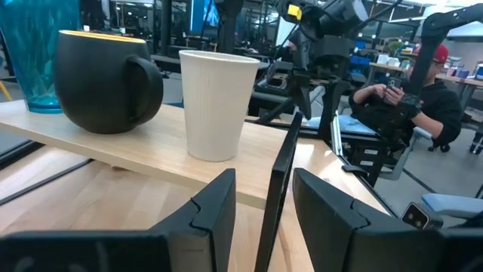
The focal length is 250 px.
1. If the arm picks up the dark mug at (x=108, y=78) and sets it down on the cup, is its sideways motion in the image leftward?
No.
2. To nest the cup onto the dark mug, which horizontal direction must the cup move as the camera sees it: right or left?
Left.
